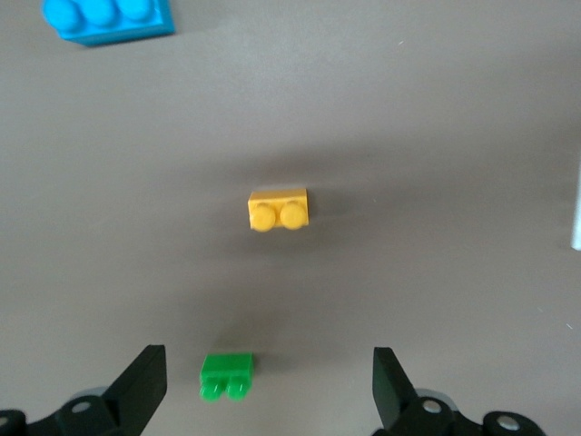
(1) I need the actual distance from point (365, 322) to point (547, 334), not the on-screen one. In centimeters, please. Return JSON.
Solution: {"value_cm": 25.2}
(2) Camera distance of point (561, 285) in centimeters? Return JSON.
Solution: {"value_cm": 44.8}
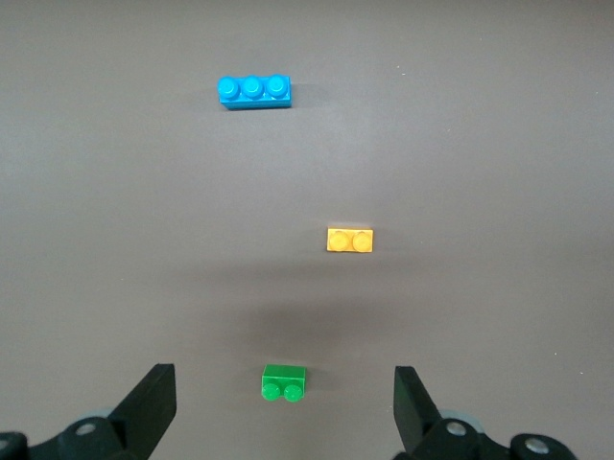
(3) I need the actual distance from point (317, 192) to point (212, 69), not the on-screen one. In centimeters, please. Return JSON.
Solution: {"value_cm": 22.8}
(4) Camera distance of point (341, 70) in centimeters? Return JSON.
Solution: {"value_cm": 52.1}
